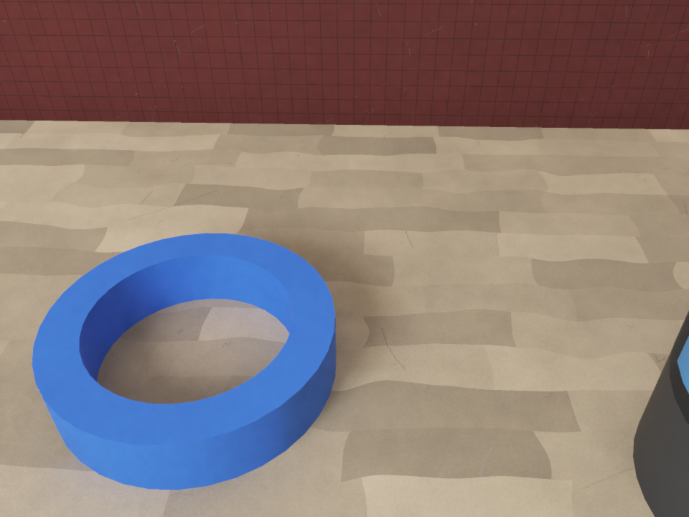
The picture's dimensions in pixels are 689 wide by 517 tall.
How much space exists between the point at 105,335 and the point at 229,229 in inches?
3.48

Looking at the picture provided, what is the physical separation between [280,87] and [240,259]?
17.72 inches

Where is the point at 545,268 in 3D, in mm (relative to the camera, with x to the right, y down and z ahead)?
(91, 5, 290)

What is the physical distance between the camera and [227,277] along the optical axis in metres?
0.268

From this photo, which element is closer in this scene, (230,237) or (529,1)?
(230,237)

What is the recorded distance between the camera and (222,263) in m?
0.264

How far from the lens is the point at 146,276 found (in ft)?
0.847

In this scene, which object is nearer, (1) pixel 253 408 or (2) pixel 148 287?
(1) pixel 253 408

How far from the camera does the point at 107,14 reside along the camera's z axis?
2.074 ft

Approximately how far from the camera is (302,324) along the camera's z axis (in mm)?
230

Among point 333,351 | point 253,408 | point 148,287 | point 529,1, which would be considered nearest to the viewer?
point 253,408

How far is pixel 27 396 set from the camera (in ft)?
0.774

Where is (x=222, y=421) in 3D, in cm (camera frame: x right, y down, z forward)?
(-3.8, 5.0, 19.7)

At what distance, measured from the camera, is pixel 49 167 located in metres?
0.365

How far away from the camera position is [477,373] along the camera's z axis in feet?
0.796

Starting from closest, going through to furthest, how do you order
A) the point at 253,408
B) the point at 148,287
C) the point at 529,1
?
the point at 253,408, the point at 148,287, the point at 529,1

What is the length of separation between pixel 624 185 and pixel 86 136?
31.6 centimetres

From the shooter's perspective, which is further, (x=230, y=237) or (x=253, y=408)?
(x=230, y=237)

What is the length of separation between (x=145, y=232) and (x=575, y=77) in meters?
0.501

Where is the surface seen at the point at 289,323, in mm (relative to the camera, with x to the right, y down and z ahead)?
(-22, 26, 255)

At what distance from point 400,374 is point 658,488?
92 mm

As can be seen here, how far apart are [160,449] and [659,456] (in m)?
0.150

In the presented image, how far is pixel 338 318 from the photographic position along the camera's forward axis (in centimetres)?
26.7
